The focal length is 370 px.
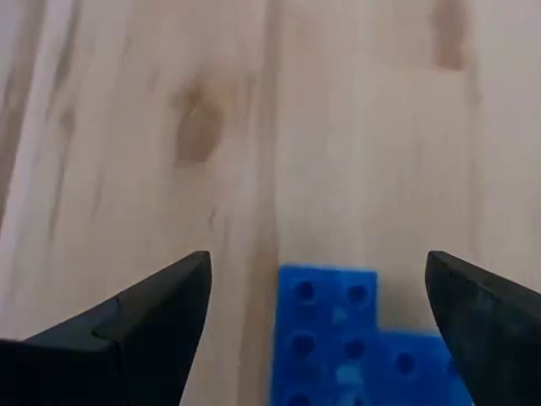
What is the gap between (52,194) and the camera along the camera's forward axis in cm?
13.7

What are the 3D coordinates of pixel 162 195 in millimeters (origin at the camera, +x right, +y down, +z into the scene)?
(-40, -3, 139)

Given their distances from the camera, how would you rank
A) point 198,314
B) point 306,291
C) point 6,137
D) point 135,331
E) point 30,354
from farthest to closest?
point 6,137 → point 306,291 → point 198,314 → point 135,331 → point 30,354

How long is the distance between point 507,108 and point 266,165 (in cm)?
10.8

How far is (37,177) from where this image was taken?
138 mm

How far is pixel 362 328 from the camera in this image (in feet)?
0.380

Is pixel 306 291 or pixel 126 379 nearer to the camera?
pixel 126 379

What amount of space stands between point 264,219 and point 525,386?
93 mm

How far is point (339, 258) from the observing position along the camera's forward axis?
5.37 inches

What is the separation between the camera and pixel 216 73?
5.93 inches

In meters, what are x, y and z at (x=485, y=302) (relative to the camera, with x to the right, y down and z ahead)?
(0.047, 0.022, 0.077)

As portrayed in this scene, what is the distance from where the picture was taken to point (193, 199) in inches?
5.48

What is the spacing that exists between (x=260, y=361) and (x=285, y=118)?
0.302 ft

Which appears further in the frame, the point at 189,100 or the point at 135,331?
the point at 189,100

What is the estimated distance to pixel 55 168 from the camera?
139 millimetres

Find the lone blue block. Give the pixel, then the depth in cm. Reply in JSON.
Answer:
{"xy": [348, 340], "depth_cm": 11.5}

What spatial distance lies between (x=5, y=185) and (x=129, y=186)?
0.145ft

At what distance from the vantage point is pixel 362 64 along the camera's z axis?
15.5 cm
